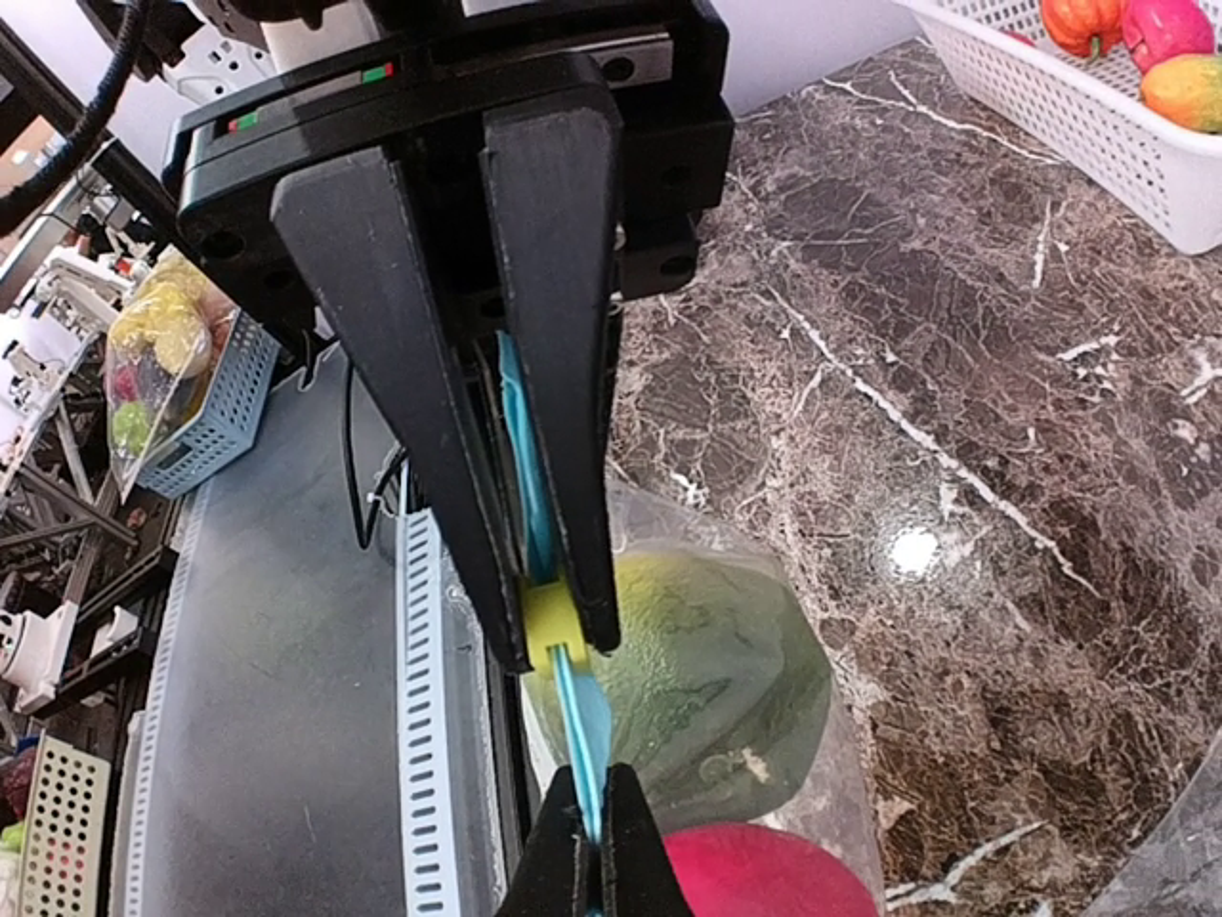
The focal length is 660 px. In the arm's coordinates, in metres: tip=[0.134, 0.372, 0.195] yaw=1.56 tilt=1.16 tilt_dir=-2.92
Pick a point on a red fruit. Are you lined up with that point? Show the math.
Red fruit: pixel (739, 870)
Where the gripper would land if lowered vertically: (697, 817)
Offset right in the image ≈ 0.010 m
Offset up in the image ≈ -0.013 m
Image right, in the arm's axes = (cos(yaw), sin(yaw)) = (cos(1.56), sin(1.56)) = (0.011, 1.000)
Image up, in the arm's axes = (-sin(yaw), cos(yaw)) = (-1.000, 0.011)
Move = offset right × image right + offset up × image up = 0.010 × (0.011, 1.000) + (-0.013) × (-1.000, 0.011) = (0.013, 0.010) m
New position = tip + move = (0.134, 0.372) + (0.013, 0.010) = (0.147, 0.382) m
Length of the move = √(0.013² + 0.010²) = 0.016 m
Lined up (within 0.02 m)? 0.016 < 0.02, so yes
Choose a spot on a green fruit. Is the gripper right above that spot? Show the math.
Green fruit: pixel (715, 682)
Where the gripper would land if lowered vertically: (697, 817)
Offset right in the image ≈ 0.011 m
Offset up in the image ≈ 0.027 m
Image right, in the arm's axes = (cos(yaw), sin(yaw)) = (cos(1.56), sin(1.56)) = (0.011, 1.000)
Image up, in the arm's axes = (-sin(yaw), cos(yaw)) = (-1.000, 0.011)
Move = offset right × image right + offset up × image up = 0.011 × (0.011, 1.000) + 0.027 × (-1.000, 0.011) = (-0.027, 0.011) m
New position = tip + move = (0.134, 0.372) + (-0.027, 0.011) = (0.107, 0.383) m
Length of the move = √((-0.027)² + 0.011²) = 0.029 m
Lined up (within 0.02 m)? 0.029 ≥ 0.02, so no
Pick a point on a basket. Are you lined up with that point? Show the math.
Basket: pixel (1079, 106)
Where the gripper would land if lowered vertically: (697, 817)
Offset right in the image ≈ 0.255 m
Offset up in the image ≈ 0.307 m
Image right, in the arm's axes = (cos(yaw), sin(yaw)) = (cos(1.56), sin(1.56)) = (0.011, 1.000)
Image up, in the arm's axes = (-sin(yaw), cos(yaw)) = (-1.000, 0.011)
Move = offset right × image right + offset up × image up = 0.255 × (0.011, 1.000) + 0.307 × (-1.000, 0.011) = (-0.304, 0.258) m
New position = tip + move = (0.134, 0.372) + (-0.304, 0.258) = (-0.170, 0.630) m
Length of the move = √((-0.304)² + 0.258²) = 0.399 m
Lined up (within 0.02 m)? 0.399 ≥ 0.02, so no
